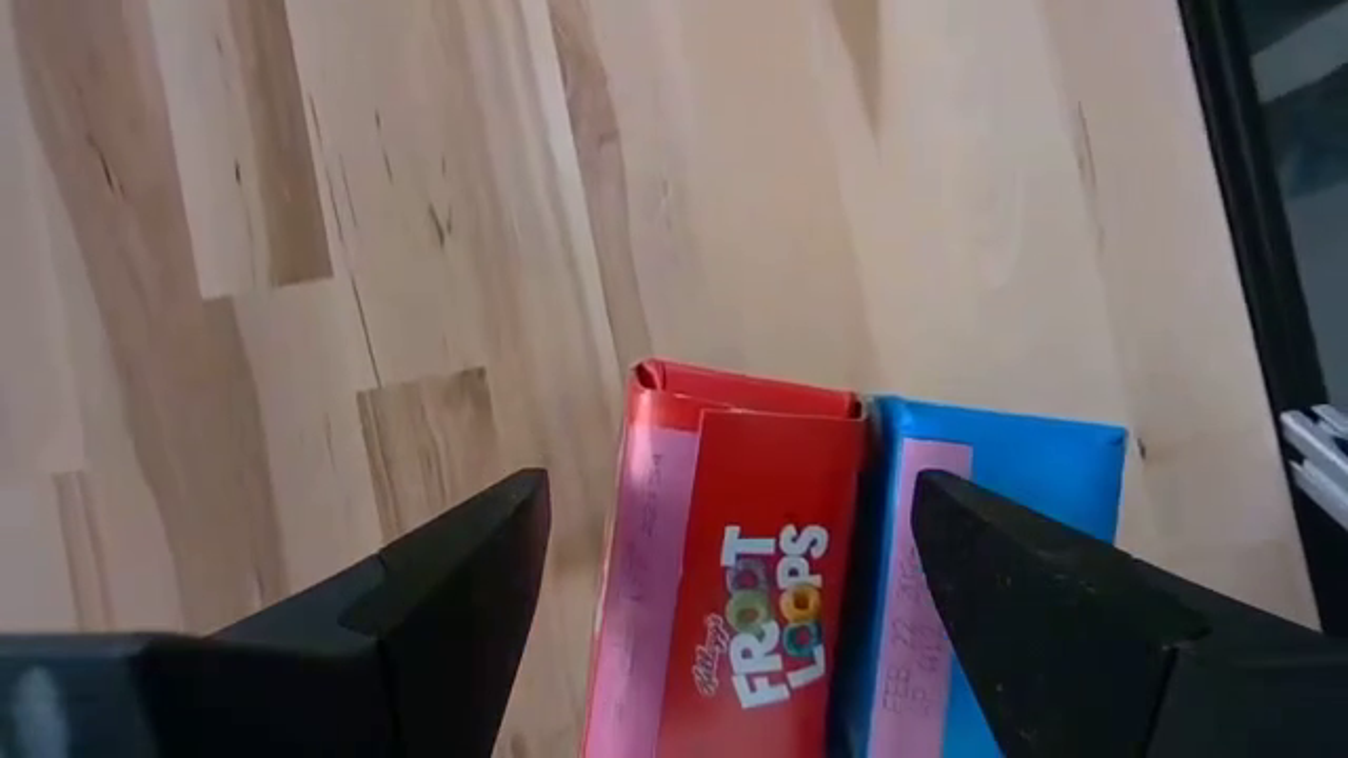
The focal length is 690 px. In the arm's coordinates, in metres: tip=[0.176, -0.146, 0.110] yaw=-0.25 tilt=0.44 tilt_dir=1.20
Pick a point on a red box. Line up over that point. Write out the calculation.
Red box: at (742, 445)
Spot straight below the gripper: (740, 503)
Gap right in the image ≈ 0.001 m
Gap up in the image ≈ 0.009 m
Image right, in the arm's axes = (cos(yaw), sin(yaw)) = (cos(-0.25), sin(-0.25)) = (0.969, -0.247)
Image up, in the arm's axes = (-sin(yaw), cos(yaw)) = (0.247, 0.969)
Move = gap right × image right + gap up × image up = 0.001 × (0.969, -0.247) + 0.009 × (0.247, 0.969) = (0.003, 0.008) m
Goal = tip + move = (0.176, -0.146) + (0.003, 0.008) = (0.179, -0.138) m
Length of the move = √(0.003² + 0.008²) = 0.009 m
Already lined up (within 0.02 m)? 0.009 < 0.02, so yes
